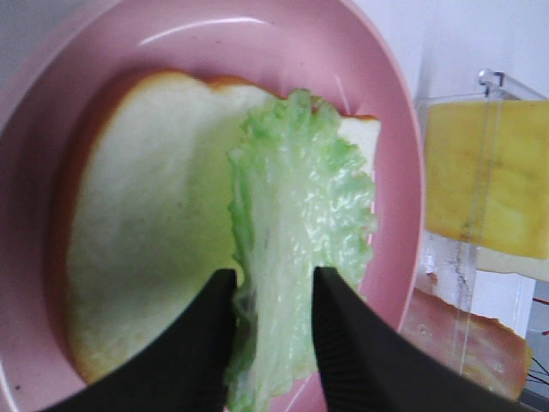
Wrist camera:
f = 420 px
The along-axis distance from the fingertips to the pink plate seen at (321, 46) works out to 8.0 centimetres.
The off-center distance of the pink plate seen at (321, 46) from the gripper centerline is 2.1 centimetres to the right.
